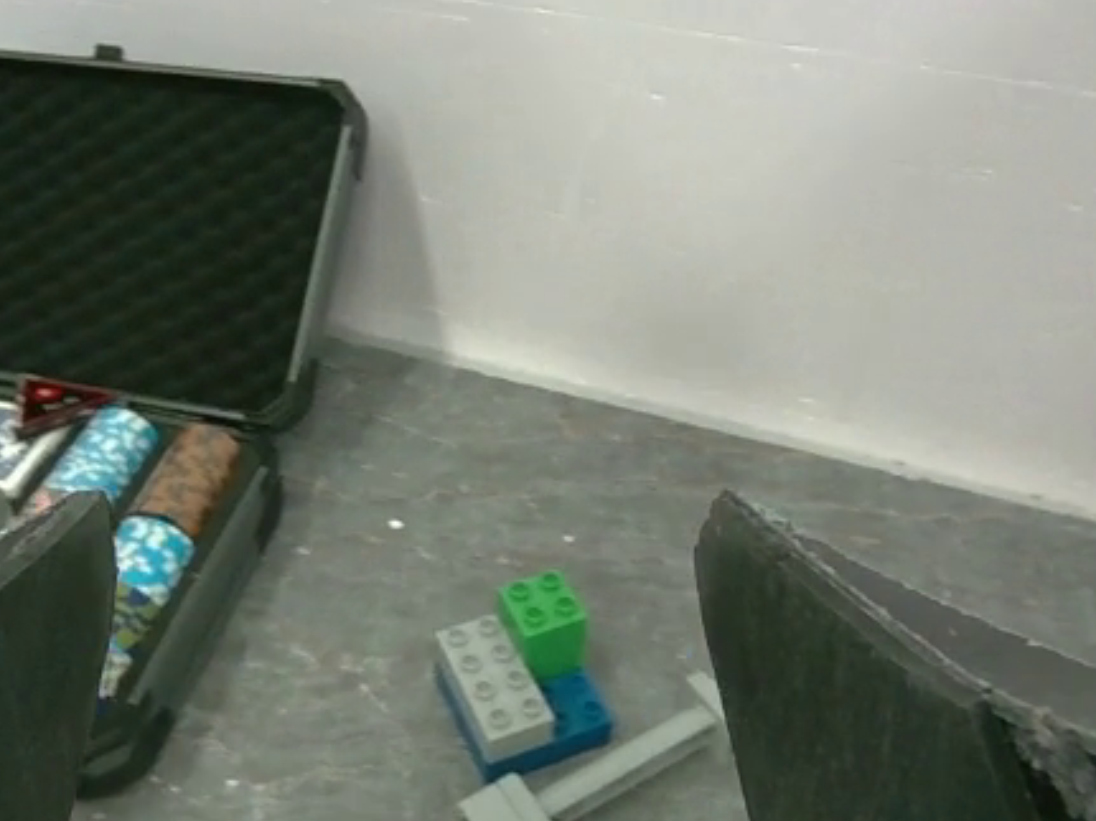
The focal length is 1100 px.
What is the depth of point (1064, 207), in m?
0.564
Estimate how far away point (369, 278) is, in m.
0.768
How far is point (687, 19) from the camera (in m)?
0.587
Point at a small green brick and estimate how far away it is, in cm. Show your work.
Pixel: (537, 606)
Edges: (526, 581), (571, 670)
Span in pixels = √((571 - 526)² + (670 - 581)²) = 100 px
Actual span ≈ 4.7 cm
Distance = focal length · actual span / span in pixels = 1100 · 4.7 / 100 = 51.7 cm
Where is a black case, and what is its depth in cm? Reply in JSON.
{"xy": [87, 212], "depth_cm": 67.6}
